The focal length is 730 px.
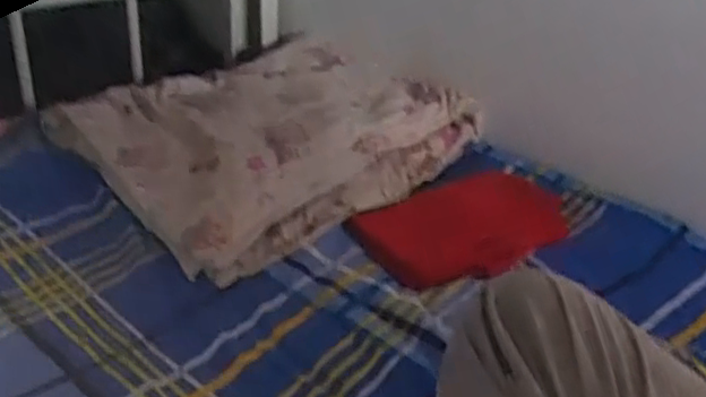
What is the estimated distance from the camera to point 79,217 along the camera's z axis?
0.870m

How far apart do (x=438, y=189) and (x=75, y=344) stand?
1.593ft

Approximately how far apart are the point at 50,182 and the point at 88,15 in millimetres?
386

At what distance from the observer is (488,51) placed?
103.2 cm

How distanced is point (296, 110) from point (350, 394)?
0.509m

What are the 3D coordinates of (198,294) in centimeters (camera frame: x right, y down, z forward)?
(-16.5, 10.3, 77.7)

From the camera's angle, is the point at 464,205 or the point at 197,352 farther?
the point at 464,205

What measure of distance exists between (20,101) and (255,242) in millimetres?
580

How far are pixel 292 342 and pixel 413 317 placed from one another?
0.419ft

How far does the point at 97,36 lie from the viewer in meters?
1.206

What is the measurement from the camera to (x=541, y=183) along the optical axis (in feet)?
3.192

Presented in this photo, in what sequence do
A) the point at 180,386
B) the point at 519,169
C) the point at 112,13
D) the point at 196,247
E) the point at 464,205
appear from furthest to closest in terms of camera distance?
the point at 112,13, the point at 519,169, the point at 464,205, the point at 196,247, the point at 180,386

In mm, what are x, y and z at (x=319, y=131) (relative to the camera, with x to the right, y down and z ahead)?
(-46, -92, 1006)

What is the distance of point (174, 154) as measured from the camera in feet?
3.010

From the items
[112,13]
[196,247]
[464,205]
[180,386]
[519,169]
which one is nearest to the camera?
[180,386]

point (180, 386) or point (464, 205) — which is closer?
point (180, 386)

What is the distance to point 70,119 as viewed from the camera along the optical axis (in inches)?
39.75

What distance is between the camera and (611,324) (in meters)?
0.505

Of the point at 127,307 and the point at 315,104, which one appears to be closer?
the point at 127,307

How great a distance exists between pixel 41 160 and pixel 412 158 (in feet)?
1.646

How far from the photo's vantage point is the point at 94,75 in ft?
4.082

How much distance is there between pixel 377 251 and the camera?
0.893 metres

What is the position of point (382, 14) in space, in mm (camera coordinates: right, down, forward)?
(36, -221, 873)
